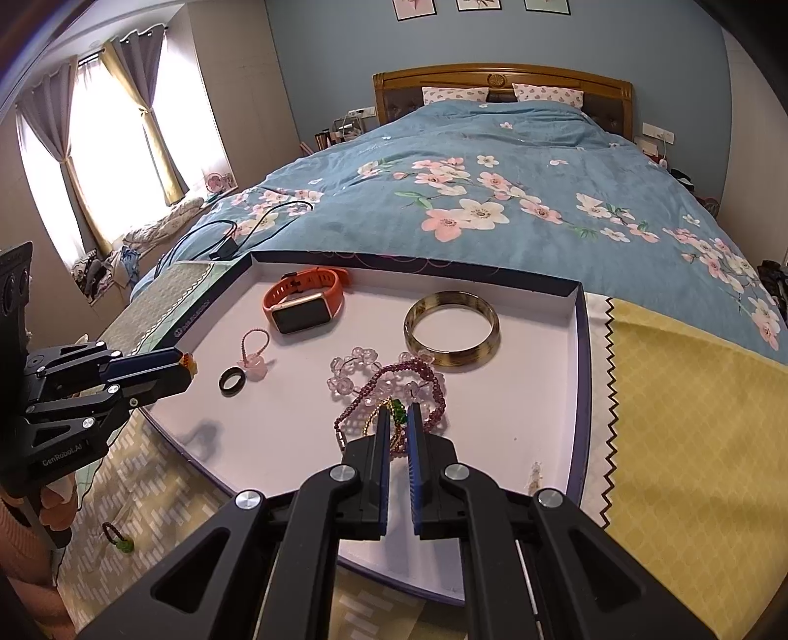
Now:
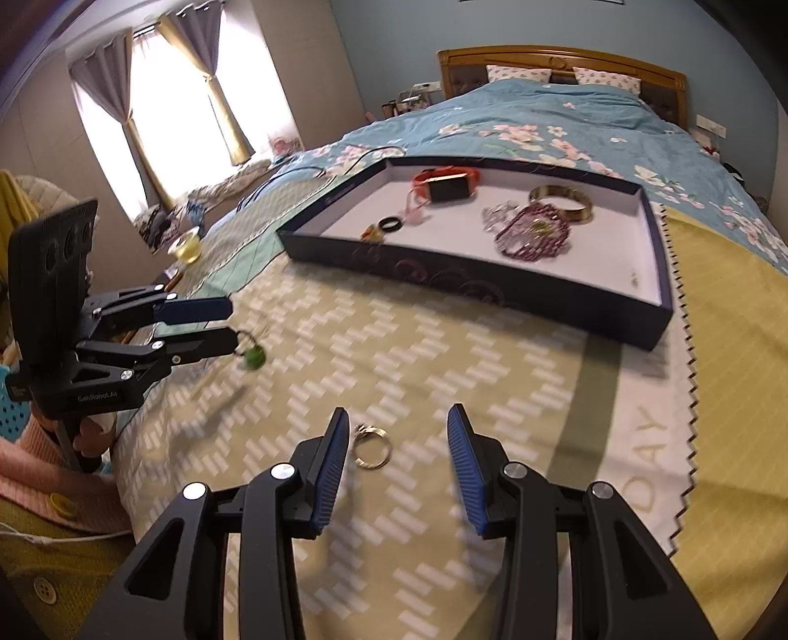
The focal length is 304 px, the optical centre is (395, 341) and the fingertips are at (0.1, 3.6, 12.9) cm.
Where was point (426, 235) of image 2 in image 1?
[265, 401]
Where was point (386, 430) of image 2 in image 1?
out of view
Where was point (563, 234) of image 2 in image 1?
[438, 407]
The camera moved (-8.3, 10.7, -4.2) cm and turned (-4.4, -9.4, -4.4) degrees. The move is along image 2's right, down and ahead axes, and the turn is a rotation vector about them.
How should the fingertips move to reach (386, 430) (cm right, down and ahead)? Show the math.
Match in image 1: out of view, so can't triangulate
Depth: about 13.8 cm
Right of the camera: about -0.4 cm
Down from the camera: about 4.2 cm
From the fingertips = (right, down, depth) - fingertips = (-0.4, 4.2, 13.8) - (0.1, 3.6, 12.9) = (-0.5, 0.6, 0.9) cm
Between the fingers? maybe
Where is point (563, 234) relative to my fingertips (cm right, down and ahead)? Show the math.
Match in image 1: (438, 407)
Lens distortion: too large to triangulate
Depth: about 18.6 cm
Right of the camera: about 12.2 cm
Down from the camera: about -7.7 cm
From the fingertips = (right, down, depth) - fingertips = (12.2, -7.7, 18.6) - (0.1, 3.6, 12.9) = (12.1, -11.3, 5.7) cm
Between the fingers? no
